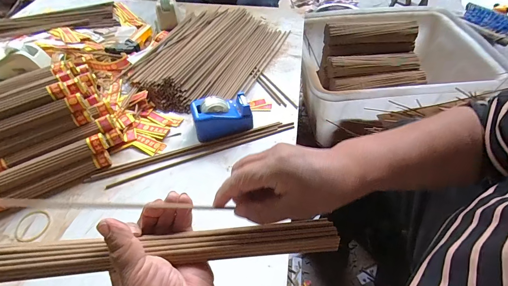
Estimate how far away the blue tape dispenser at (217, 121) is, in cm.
47.9
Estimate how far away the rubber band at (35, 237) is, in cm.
38.9
